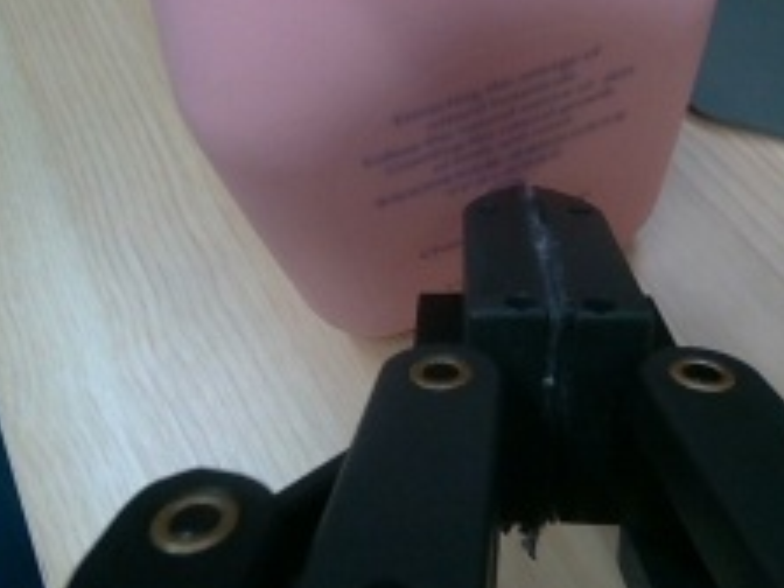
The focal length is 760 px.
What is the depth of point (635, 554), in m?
0.07
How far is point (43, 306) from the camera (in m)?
0.15
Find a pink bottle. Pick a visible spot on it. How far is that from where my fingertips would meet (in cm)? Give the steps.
Where the fingertips would meet: at (510, 264), depth ≈ 11.2 cm
Pink bottle: at (421, 96), depth ≈ 8.7 cm
Forward = object depth - fingertip depth = 8.7 - 11.2 = -2.5 cm
Right of the fingertips ≈ -1.2 cm
Down from the fingertips ≈ -2.1 cm
Distance = sqrt(forward^2 + right^2 + down^2) = sqrt((-2.5)^2 + (-1.2)^2 + (-2.1)^2) = 3.5 cm
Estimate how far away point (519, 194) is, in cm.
9.7
